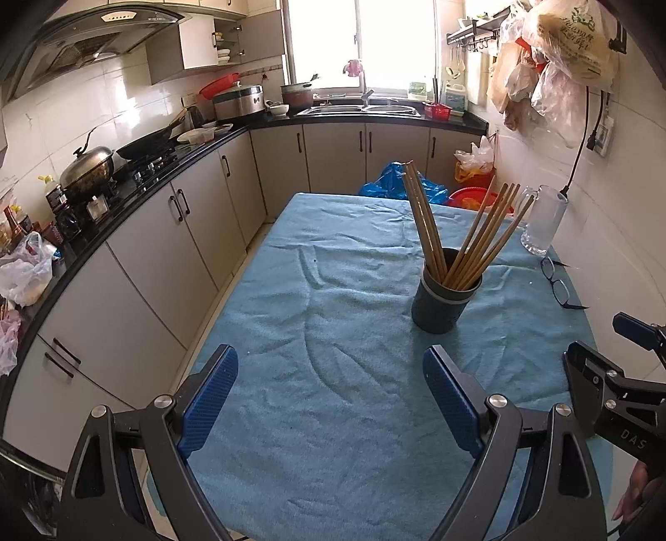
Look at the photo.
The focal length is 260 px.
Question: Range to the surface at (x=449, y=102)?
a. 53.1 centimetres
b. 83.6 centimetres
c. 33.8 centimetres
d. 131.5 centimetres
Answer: d

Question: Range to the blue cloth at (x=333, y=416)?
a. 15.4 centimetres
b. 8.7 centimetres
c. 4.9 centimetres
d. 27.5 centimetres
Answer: d

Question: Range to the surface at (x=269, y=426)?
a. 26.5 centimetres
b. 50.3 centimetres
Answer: a

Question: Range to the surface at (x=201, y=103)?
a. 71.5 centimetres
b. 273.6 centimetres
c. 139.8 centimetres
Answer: c

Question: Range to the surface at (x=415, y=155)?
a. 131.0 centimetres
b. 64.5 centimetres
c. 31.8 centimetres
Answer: a

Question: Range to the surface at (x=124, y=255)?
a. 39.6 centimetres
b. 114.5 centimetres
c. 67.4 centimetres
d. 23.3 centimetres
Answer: c

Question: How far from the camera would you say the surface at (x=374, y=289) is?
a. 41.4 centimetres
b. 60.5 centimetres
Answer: a

